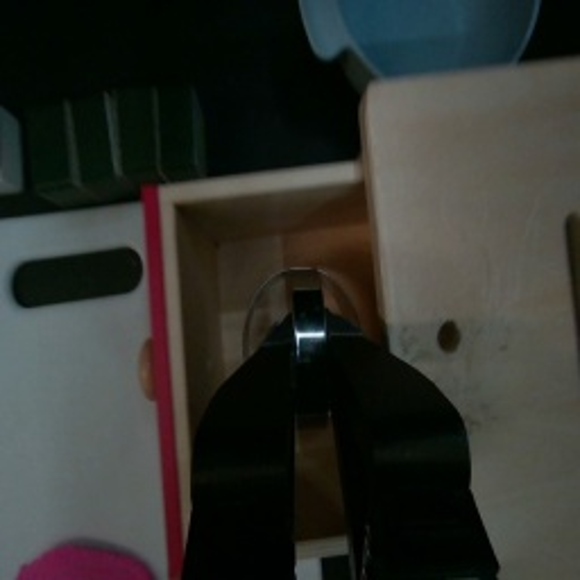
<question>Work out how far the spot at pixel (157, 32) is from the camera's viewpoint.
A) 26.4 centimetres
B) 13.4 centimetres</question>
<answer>A) 26.4 centimetres</answer>
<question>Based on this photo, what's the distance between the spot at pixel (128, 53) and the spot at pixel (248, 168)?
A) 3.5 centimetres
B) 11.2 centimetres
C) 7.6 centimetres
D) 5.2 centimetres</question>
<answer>B) 11.2 centimetres</answer>
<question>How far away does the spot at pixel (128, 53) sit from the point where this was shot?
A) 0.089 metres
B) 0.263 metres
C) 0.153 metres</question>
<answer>B) 0.263 metres</answer>
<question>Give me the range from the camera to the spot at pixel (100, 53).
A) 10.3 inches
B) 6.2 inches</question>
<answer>A) 10.3 inches</answer>
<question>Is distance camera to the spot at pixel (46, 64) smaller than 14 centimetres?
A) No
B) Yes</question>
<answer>A) No</answer>
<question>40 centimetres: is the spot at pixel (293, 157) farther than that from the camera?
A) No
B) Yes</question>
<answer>A) No</answer>
